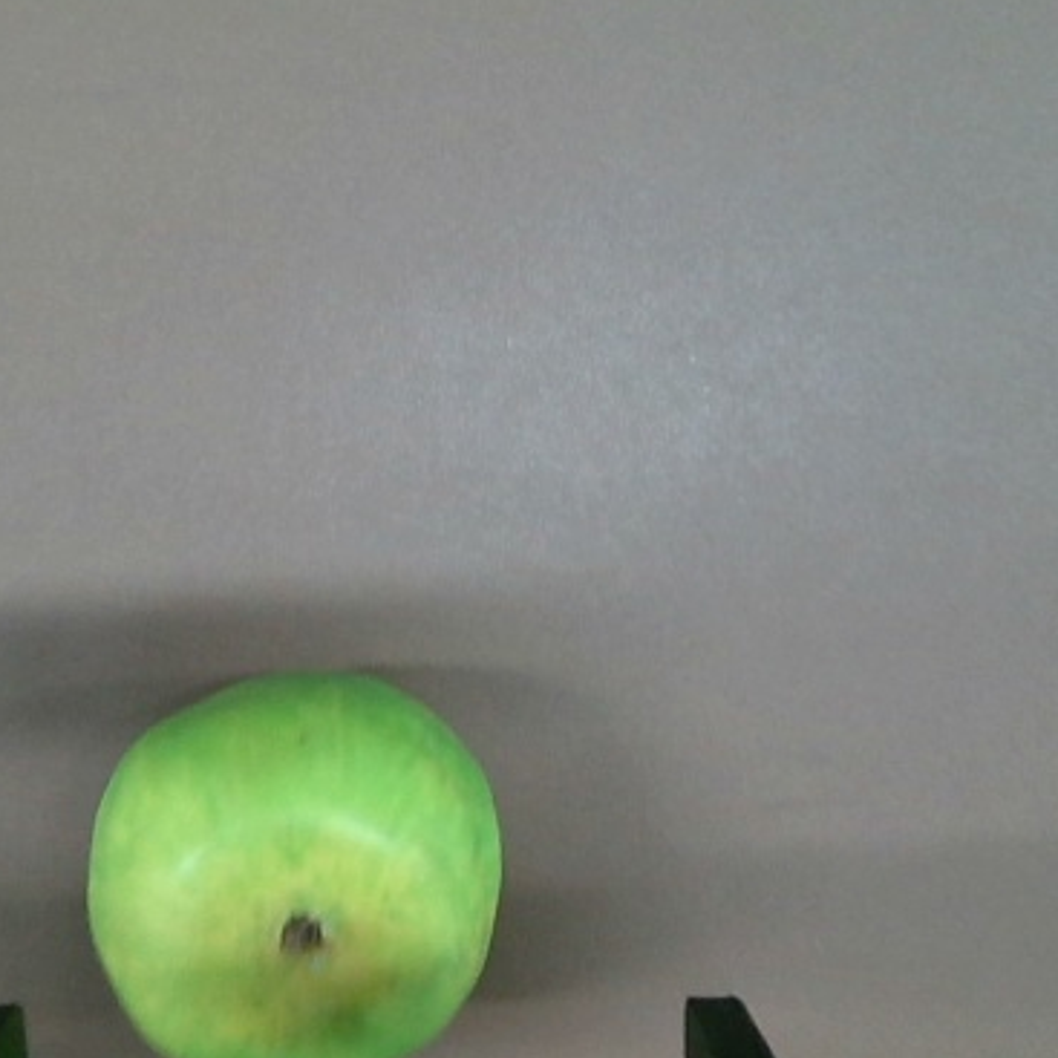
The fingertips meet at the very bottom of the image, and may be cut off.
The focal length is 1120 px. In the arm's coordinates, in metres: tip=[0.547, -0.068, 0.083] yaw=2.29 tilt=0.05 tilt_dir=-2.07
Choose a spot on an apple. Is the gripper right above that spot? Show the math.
Apple: at (301, 880)
Going straight down, the gripper lands at: (367, 955)
Error right in the picture ≈ -0.012 m
Error up in the picture ≈ 0.014 m
Picture right, in the arm's axes = (cos(yaw), sin(yaw)) = (cos(2.29), sin(2.29)) = (-0.659, 0.752)
Picture up, in the arm's axes = (-sin(yaw), cos(yaw)) = (-0.752, -0.659)
Move = error right * picture right + error up * picture up = -0.012 * (-0.659, 0.752) + 0.014 * (-0.752, -0.659) = (-0.003, -0.018) m
Goal = tip + move = (0.547, -0.068) + (-0.003, -0.018) = (0.544, -0.086) m
Distance to move = sqrt((-0.003)^2 + (-0.018)^2) = 0.018 m
Lined up (within 0.02 m)? 0.018 < 0.02, so yes
